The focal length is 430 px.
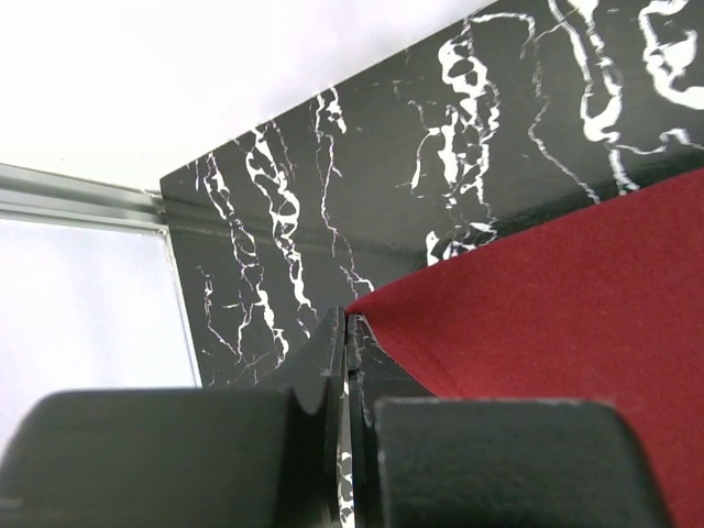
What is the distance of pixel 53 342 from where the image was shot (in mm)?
306

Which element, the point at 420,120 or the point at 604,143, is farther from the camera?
the point at 420,120

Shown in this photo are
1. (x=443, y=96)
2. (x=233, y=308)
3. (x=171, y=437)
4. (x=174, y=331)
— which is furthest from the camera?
(x=174, y=331)

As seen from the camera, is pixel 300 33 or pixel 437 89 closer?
pixel 300 33

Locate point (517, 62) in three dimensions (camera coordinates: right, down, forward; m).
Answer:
(0.101, -0.127, 0.262)

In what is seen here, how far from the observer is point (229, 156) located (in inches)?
13.87

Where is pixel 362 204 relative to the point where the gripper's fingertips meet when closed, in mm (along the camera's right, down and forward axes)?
(8, -64, 154)

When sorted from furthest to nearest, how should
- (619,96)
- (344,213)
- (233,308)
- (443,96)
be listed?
(233,308) → (344,213) → (443,96) → (619,96)

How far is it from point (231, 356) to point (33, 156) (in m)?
0.201

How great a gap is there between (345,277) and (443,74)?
151 millimetres

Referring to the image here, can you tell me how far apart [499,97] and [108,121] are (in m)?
0.254

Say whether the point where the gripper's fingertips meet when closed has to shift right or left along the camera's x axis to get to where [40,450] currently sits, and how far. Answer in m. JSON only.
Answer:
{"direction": "left", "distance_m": 0.021}

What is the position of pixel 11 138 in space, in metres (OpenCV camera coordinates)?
(-0.217, -0.082, 0.269)

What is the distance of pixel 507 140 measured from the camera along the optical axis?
26.3cm

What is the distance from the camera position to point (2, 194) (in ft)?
0.952

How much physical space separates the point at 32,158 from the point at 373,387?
0.328 metres

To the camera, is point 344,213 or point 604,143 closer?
point 604,143

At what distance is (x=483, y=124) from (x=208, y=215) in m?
0.228

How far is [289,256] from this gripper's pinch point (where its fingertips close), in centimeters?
18.5

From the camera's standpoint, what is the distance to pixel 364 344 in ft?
0.363

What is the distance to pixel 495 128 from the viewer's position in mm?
267

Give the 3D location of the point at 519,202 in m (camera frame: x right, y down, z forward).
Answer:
(0.101, -0.040, 0.260)

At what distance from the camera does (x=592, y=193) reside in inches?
9.59

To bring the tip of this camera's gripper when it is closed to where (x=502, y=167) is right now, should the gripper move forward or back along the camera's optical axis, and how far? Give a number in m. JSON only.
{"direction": "forward", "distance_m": 0.115}

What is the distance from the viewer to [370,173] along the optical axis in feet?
0.987

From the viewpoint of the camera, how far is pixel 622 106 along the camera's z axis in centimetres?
23.9

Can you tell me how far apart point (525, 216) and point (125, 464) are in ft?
0.857
